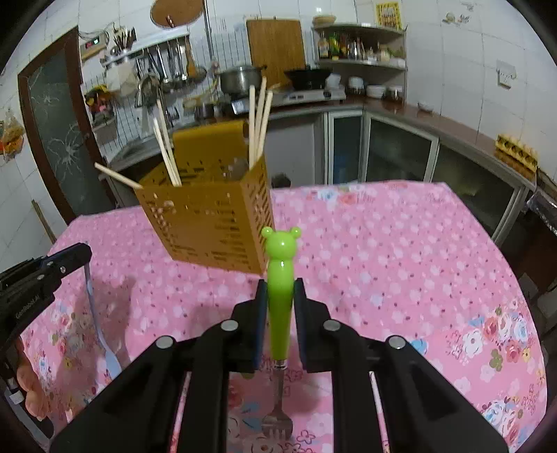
**Question:** Next: the green bear-head handle seen at (280, 275) or the kitchen counter seen at (400, 115), which is closer to the camera? Return JSON.
**Answer:** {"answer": "green bear-head handle"}

**Question:** Length of the straight line joining the spot at pixel (129, 206) and the kitchen counter seen at (400, 115)? Give it in cm. Return JSON.
**Answer:** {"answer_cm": 151.0}

**Question:** Give me the range from the camera to the spot at pixel (389, 201). Give it in cm. Return JSON.
**Answer:** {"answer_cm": 33.9}

**Question:** what depth is the spot at pixel (129, 206) at
Give it in cm. Return JSON.
**Answer:** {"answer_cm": 91.6}

**Question:** If you stretched a string from the green bear-head handle seen at (280, 275) straight to the spot at pixel (412, 239), how long would it be? Give it in cm. Return JSON.
**Answer:** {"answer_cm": 25.1}

